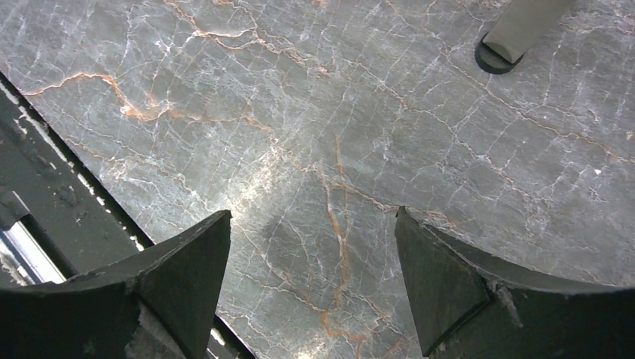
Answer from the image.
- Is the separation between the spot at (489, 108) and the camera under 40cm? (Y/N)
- Y.
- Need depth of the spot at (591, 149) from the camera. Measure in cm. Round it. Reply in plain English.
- The photo places the spot at (591, 149) at a depth of 16cm.
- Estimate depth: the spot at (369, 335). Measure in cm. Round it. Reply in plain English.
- From the lens, the spot at (369, 335) is about 17cm away.
